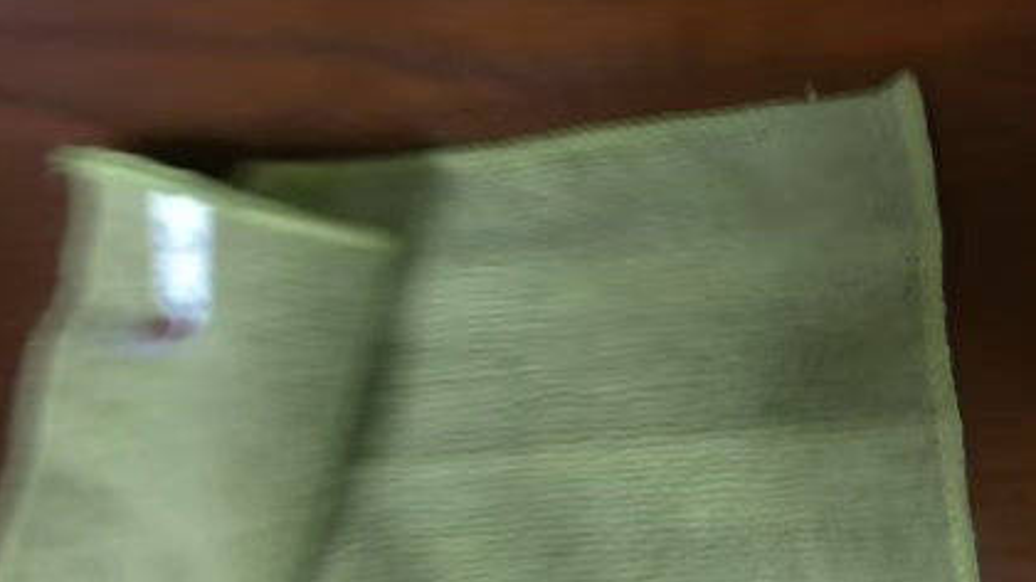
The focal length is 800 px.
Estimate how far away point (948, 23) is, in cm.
15.1
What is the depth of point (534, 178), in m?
0.17
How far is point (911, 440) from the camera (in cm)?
15.3
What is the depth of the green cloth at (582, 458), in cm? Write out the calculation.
Real size: about 21.7 cm
Edges: (13, 458), (960, 458)
Apparent size = 960 - 13 = 947 px
Distance = focal length * real size / apparent size = 800 * 21.7 / 947 = 18.3 cm
